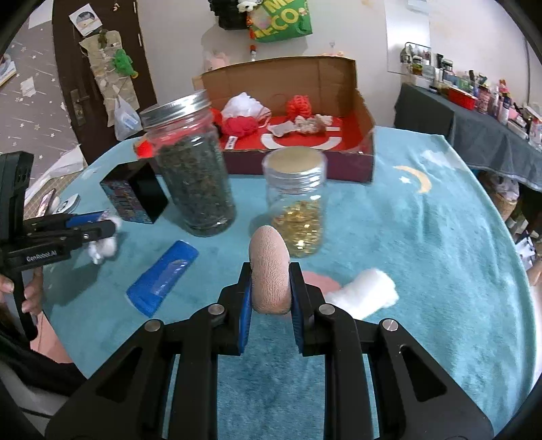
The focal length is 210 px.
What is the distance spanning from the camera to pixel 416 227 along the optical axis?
167 mm

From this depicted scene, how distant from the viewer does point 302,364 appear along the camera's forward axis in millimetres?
103

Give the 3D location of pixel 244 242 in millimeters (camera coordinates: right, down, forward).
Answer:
(-23, 24, 185)

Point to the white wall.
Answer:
[344,28]

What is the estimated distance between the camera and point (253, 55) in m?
1.01

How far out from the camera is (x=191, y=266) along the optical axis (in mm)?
171

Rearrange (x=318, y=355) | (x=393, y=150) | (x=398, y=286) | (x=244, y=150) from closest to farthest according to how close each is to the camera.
(x=318, y=355) < (x=398, y=286) < (x=244, y=150) < (x=393, y=150)

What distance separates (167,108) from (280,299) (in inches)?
5.31

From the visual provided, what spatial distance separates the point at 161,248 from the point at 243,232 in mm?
88

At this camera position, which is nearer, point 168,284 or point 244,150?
point 168,284

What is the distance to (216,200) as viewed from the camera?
0.586ft

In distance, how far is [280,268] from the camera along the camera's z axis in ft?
0.34

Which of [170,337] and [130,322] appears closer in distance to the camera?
[170,337]

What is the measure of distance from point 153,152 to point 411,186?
0.910 ft

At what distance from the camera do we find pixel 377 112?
3.512 ft

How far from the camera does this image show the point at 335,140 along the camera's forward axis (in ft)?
1.04

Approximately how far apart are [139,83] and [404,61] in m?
1.86

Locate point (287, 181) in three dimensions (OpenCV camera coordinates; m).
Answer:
(0.011, -0.020, 0.121)
